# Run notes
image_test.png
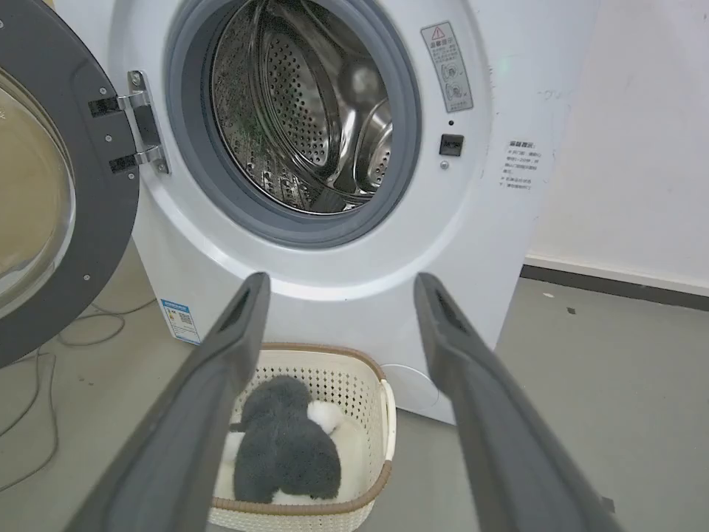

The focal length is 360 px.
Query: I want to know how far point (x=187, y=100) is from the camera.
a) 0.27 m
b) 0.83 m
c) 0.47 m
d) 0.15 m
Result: c) 0.47 m
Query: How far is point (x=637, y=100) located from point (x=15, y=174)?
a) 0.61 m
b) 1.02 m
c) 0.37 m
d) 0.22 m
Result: b) 1.02 m
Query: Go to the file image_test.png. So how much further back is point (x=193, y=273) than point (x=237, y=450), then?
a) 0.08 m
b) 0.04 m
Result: a) 0.08 m
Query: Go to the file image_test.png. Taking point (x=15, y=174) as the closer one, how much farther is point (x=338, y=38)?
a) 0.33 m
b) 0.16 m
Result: a) 0.33 m
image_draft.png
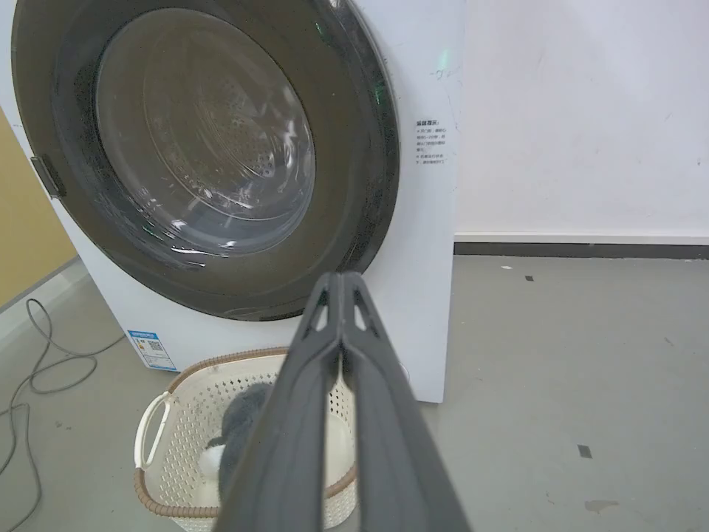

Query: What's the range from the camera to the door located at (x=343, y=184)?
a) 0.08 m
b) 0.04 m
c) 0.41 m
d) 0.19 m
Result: c) 0.41 m
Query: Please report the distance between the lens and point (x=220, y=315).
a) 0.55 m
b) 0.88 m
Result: a) 0.55 m
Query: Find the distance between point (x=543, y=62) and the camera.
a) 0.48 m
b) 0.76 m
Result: b) 0.76 m
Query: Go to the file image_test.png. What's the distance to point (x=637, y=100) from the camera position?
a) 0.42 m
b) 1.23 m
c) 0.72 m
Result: c) 0.72 m
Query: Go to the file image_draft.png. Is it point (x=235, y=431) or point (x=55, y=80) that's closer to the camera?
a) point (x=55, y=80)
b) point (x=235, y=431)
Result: a) point (x=55, y=80)
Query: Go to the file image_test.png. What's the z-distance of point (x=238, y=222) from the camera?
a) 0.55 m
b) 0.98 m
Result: a) 0.55 m
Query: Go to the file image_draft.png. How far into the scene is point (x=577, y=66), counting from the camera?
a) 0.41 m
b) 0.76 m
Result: b) 0.76 m
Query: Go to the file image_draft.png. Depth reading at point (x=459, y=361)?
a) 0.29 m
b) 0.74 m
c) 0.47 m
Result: b) 0.74 m
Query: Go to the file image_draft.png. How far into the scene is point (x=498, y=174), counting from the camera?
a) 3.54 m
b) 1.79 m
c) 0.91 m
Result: c) 0.91 m
